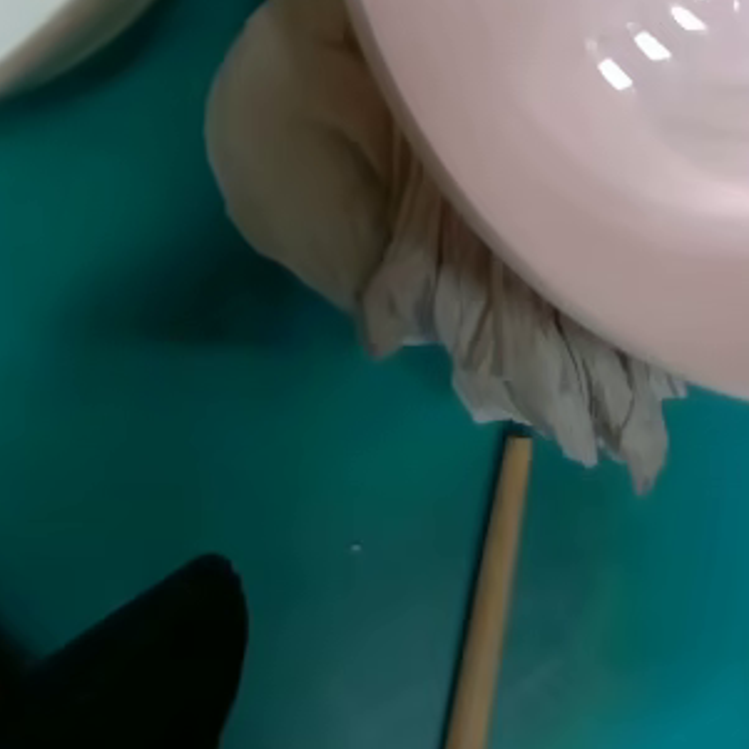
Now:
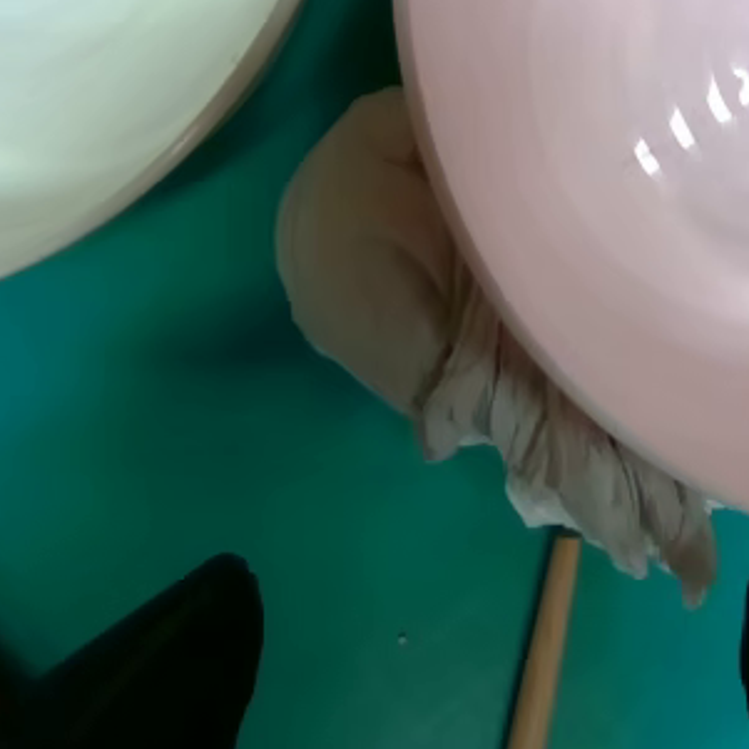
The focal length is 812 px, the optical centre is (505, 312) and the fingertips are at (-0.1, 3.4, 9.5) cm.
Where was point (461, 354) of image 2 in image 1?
[401, 242]
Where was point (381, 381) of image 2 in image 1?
[321, 276]
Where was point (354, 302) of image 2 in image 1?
[289, 193]
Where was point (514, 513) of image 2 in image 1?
[462, 410]
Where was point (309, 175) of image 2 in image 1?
[235, 62]
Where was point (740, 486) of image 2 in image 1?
[713, 374]
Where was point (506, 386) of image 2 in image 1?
[449, 275]
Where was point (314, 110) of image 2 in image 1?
[239, 0]
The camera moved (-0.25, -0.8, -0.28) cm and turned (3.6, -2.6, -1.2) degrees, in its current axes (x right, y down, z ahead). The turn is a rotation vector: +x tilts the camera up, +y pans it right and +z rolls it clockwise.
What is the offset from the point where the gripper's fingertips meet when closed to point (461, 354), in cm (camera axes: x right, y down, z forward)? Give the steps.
Same point in image 1: (401, 242)
Lens distortion: small
Corrected for the turn = (401, 242) rotated by (-3.6, 2.6, 1.2) degrees = (440, 292)
Disparity in y = 292 - 354 = -62 px
Pixels from centre = 292 - 312 = -20 px
Depth = (focal length * move down - pixels from centre * move ahead) / disparity = (812 * (-0.8) - (-20) * (-0.28)) / (-62) = (-649.6 - 5.6) / (-62) = -655.2 / (-62) = 10.6 cm
Right of the camera = (x - centre x) * depth / focal length = (461 - 505) * 10.6 / 812 = -0.6 cm
Down from the camera = (y - centre y) * depth / focal length = (354 - 312) * 10.6 / 812 = 0.5 cm
From the fingertips = (right, down, depth) - fingertips = (-0.6, 0.5, 10.6) - (-0.1, 3.4, 9.5) = (-0.5, -2.9, 1.1) cm
Between the fingers? no
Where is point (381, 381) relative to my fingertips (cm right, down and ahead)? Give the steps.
Same point in image 1: (321, 276)
Lens distortion: small
Corrected for the turn = (321, 276) rotated by (-3.6, 2.6, 1.2) degrees = (360, 324)
Disparity in y = 324 - 381 = -57 px
Pixels from centre = 324 - 312 = 12 px
Depth = (focal length * move down - pixels from centre * move ahead) / disparity = (812 * (-0.8) - 12 * (-0.28)) / (-57) = (-649.6 - (-3.36)) / (-57) = -646.24 / (-57) = 11.3 cm
Right of the camera = (x - centre x) * depth / focal length = (381 - 505) * 11.3 / 812 = -1.7 cm
Down from the camera = (y - centre y) * depth / focal length = (381 - 312) * 11.3 / 812 = 1.0 cm
From the fingertips = (right, down, depth) - fingertips = (-1.7, 1.0, 11.3) - (-0.1, 3.4, 9.5) = (-1.6, -2.4, 1.8) cm
Between the fingers? no
